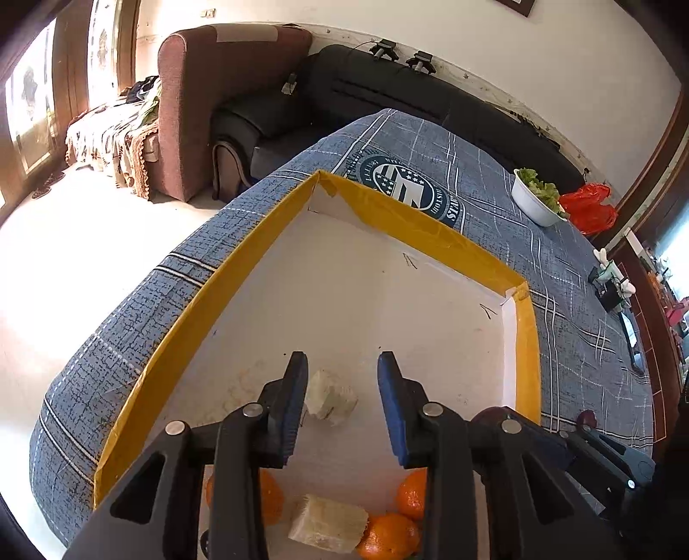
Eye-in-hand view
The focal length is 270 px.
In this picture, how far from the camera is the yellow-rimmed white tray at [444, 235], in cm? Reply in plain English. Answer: The distance between the camera and the yellow-rimmed white tray at [444, 235] comes out to 22.4 cm.
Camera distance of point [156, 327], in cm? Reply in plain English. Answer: The distance from the camera to point [156, 327] is 13.5 cm.
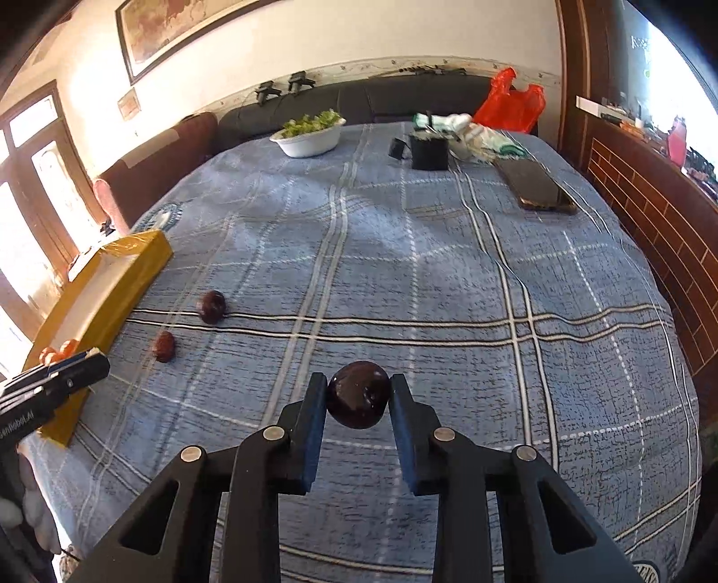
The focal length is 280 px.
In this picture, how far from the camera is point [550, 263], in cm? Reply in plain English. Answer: The distance between the camera and point [550, 263] comes out to 19.1 cm.
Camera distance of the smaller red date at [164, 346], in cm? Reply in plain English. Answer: The distance from the camera to the smaller red date at [164, 346] is 19.5 cm.
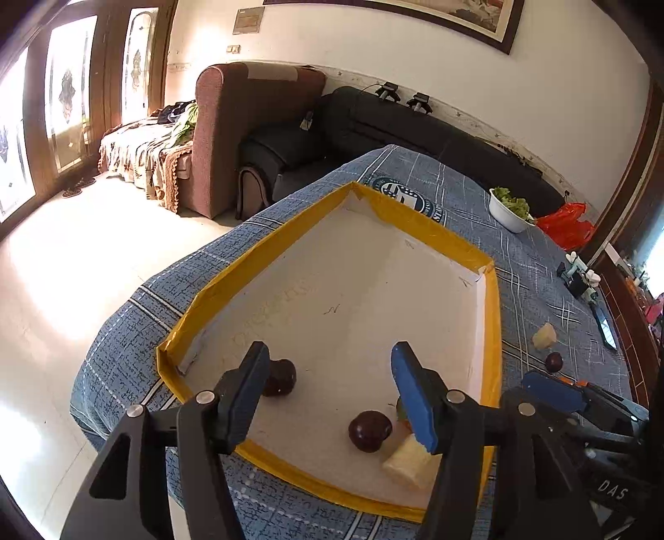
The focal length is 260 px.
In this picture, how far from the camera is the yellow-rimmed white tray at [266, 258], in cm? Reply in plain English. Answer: The distance between the camera and the yellow-rimmed white tray at [266, 258] comes out to 21.9 cm.
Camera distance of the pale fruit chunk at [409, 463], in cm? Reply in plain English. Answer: The distance from the camera to the pale fruit chunk at [409, 463] is 12.7 cm.
